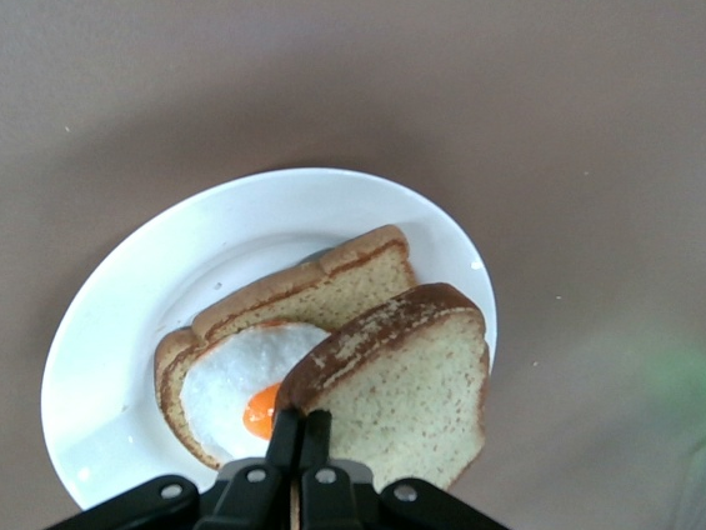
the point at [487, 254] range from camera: 0.298 m.
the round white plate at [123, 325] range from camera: 0.206 m.
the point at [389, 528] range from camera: 0.107 m.
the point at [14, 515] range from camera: 0.247 m.
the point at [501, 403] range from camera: 0.351 m.
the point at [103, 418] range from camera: 0.214 m.
